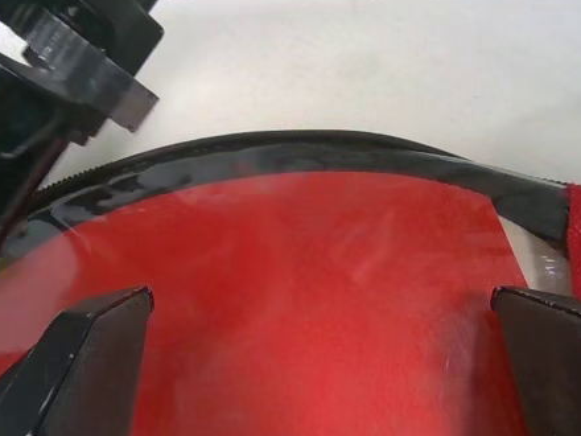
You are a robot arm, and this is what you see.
Input: How far away does the spot at (543,134) sit from the point where this was shot? Answer in inches. Leave out the unit.
Output: 6.0
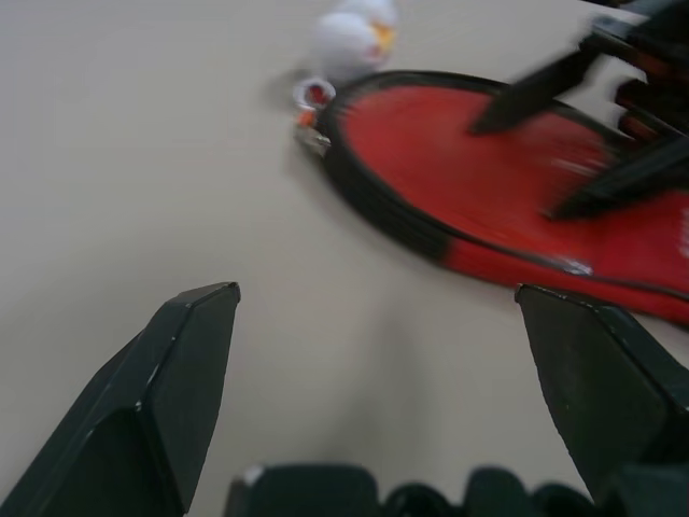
Input: How far away does the spot at (325,209) sit from the point where this was shot? Answer in inches. Leave out the unit.
Output: 7.2
